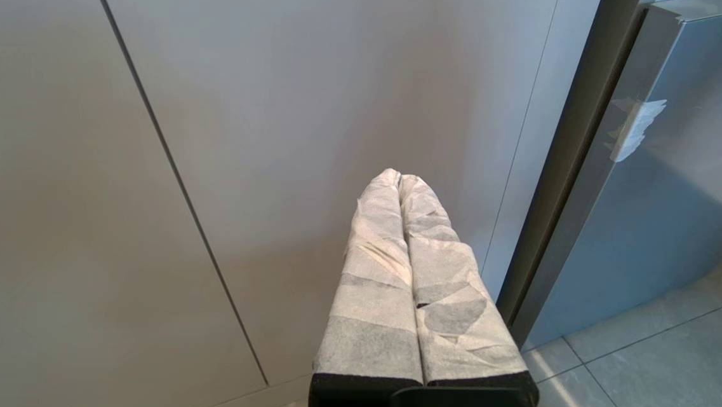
<question>How far is the spot at pixel (x=133, y=285) to the spot at pixel (x=599, y=296)? I need it in cm. Digits only.</question>
<answer>91.8</answer>
<question>Do you think the spot at pixel (x=599, y=296) or the spot at pixel (x=514, y=70) is closer to the camera?</question>
<answer>spot at pixel (x=514, y=70)</answer>
<question>The spot at pixel (x=630, y=360) and the spot at pixel (x=696, y=72): which is further from the camera?</question>
<answer>spot at pixel (x=630, y=360)</answer>
